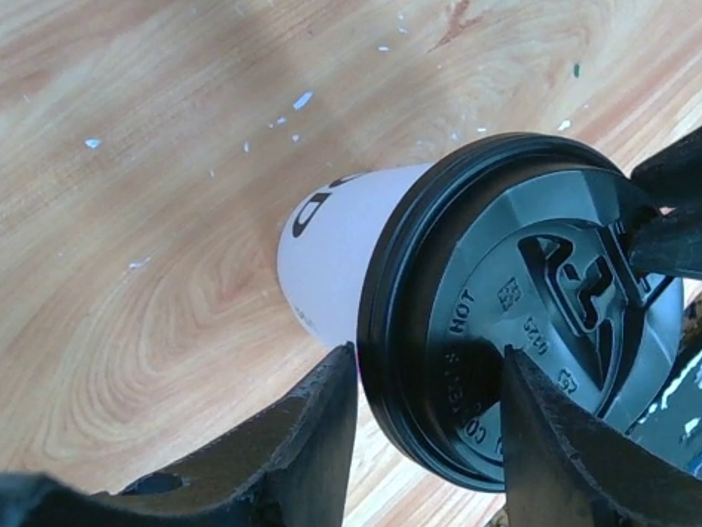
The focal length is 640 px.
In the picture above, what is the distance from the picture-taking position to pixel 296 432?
0.09m

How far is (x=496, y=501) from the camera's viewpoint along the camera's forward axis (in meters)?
0.30

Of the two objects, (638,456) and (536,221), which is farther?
(536,221)

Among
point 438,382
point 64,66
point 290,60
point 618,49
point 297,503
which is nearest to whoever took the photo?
point 297,503

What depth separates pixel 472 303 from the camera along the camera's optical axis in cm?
13.7

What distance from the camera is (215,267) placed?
9.10 inches

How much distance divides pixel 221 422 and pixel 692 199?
0.17 meters

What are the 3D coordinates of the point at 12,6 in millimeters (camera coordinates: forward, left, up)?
(196, 95, 73)

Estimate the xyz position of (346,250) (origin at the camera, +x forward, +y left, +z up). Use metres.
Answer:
(0.183, 0.001, 0.004)

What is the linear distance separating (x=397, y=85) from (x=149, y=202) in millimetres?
101

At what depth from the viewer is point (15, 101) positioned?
20.0 cm

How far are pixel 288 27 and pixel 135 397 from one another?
0.14 metres

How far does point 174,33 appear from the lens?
214mm

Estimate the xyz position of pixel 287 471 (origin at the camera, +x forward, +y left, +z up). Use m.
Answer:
(0.080, 0.008, -0.026)

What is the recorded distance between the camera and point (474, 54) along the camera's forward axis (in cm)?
26.1

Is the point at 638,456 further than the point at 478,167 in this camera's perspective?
No

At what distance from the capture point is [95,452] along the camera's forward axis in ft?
0.73

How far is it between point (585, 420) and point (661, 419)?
0.980 feet

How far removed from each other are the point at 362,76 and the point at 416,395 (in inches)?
5.66

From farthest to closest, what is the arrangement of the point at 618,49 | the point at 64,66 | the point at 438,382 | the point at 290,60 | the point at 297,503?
the point at 618,49 → the point at 290,60 → the point at 64,66 → the point at 438,382 → the point at 297,503

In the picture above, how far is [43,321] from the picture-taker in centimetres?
21.1

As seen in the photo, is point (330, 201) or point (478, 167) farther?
point (330, 201)

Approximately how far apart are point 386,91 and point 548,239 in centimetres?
12.4
